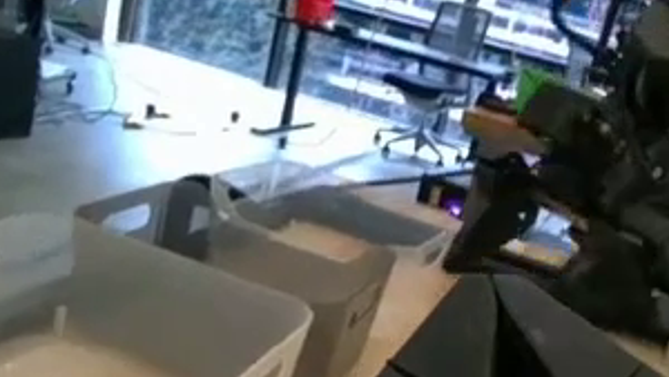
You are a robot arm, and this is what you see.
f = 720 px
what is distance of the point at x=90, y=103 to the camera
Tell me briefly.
4.49 m from the camera.
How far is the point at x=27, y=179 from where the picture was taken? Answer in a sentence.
I'd estimate 3.22 m.
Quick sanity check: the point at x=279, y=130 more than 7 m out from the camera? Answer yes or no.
No.
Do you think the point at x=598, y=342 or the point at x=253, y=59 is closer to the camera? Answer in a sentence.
The point at x=598, y=342 is the nearer one.
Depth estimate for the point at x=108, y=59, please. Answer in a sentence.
It's roughly 5.43 m from the lens.
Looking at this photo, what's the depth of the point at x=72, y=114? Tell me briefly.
Depth: 4.30 m.
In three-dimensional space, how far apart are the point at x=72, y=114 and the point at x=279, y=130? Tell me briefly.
approx 1.19 m
